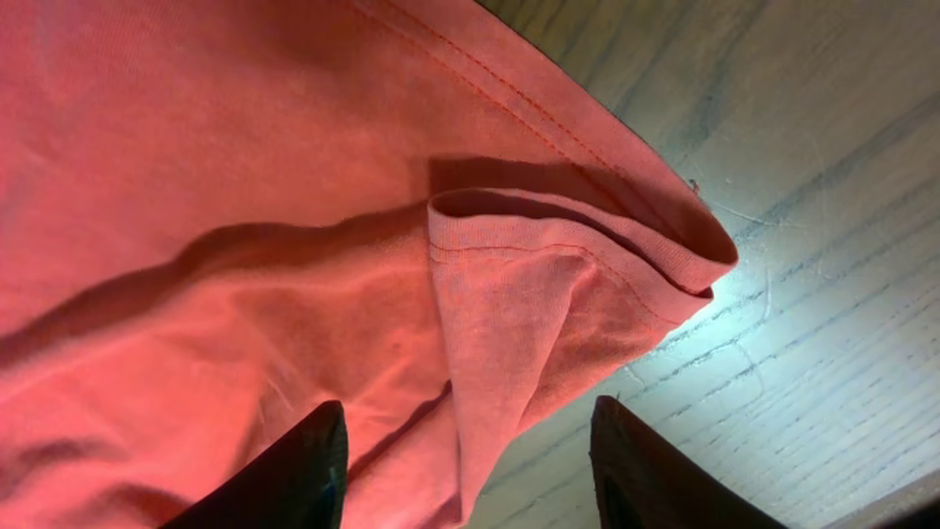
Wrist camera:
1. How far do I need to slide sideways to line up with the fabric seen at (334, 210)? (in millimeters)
Left by 44 mm.
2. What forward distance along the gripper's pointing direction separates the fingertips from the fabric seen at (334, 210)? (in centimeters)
Roughly 8 cm.
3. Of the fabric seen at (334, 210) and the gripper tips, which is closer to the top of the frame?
The fabric seen at (334, 210).
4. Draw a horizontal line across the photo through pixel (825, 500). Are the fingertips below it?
No.
